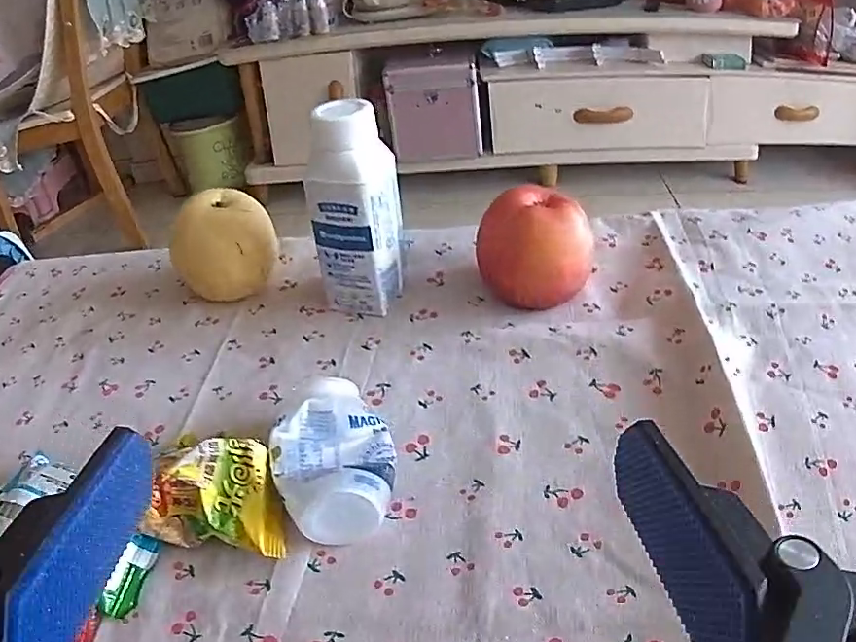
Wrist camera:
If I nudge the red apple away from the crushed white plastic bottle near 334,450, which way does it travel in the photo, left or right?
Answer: right
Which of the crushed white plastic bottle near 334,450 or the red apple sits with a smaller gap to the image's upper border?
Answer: the red apple
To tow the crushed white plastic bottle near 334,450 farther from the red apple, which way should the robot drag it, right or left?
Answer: left
